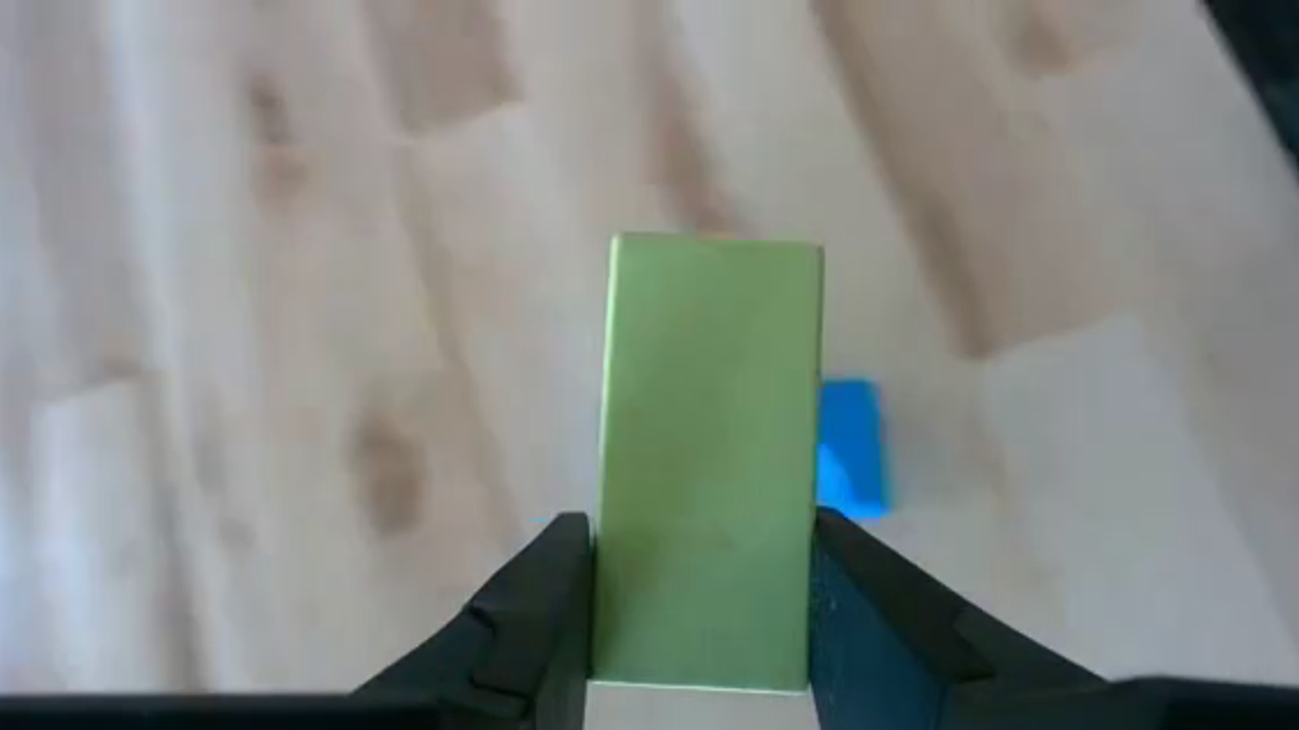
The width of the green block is 27 millimetres.
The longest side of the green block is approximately 57 millimetres.
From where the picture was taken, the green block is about 98 millimetres away.
